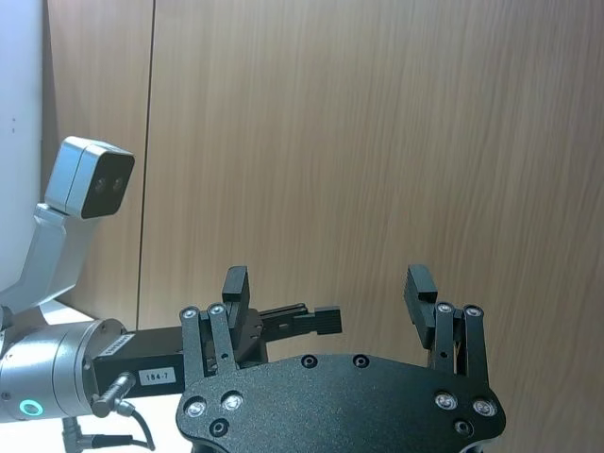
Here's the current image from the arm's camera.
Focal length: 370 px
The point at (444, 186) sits 0.47 metres from the camera.
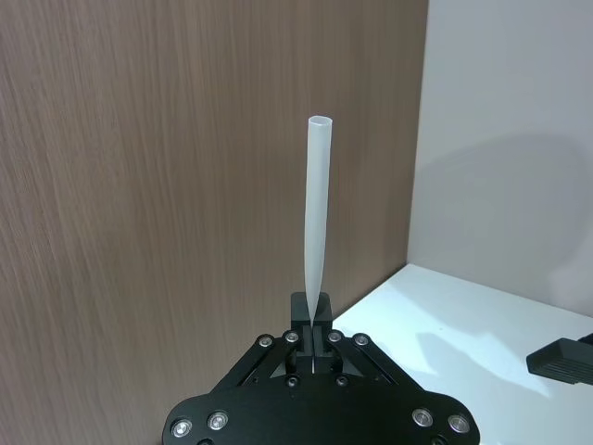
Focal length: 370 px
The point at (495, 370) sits 0.45 metres from the camera.
